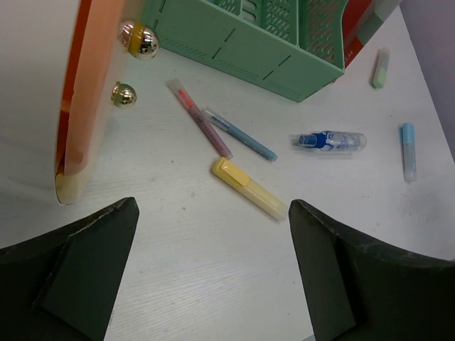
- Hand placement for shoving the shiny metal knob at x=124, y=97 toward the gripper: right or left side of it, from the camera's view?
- left
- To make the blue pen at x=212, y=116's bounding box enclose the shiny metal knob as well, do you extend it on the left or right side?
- left
